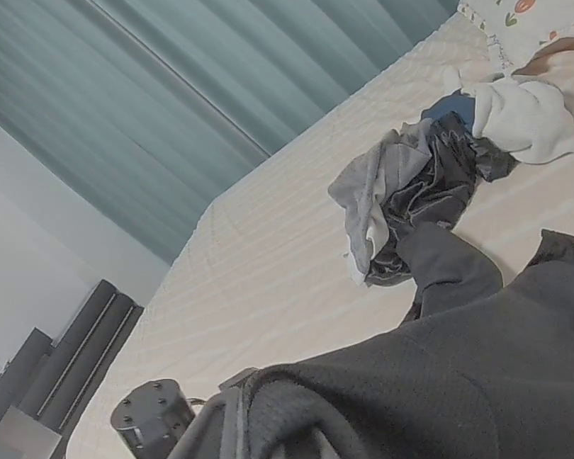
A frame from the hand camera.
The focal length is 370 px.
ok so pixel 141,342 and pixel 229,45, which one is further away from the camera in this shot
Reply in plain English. Between pixel 229,45 and pixel 141,342, the one that lies farther from the camera is pixel 229,45.
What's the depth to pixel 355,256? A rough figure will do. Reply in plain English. From the viewpoint of this photo, pixel 355,256 is 64 centimetres away.
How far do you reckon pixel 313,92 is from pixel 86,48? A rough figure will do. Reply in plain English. In the real scene, pixel 313,92 and pixel 86,48 are separated by 138 centimetres, point to point.
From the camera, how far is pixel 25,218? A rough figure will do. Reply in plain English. The z-distance from the camera to pixel 25,218 is 248 centimetres.
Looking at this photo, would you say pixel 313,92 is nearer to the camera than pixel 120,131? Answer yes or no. Yes
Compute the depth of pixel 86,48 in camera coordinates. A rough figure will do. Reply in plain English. The camera's distance to pixel 86,48 comes out to 183 centimetres.
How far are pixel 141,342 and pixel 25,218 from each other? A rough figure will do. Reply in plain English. The estimated distance from pixel 25,218 to pixel 141,342 is 199 centimetres.
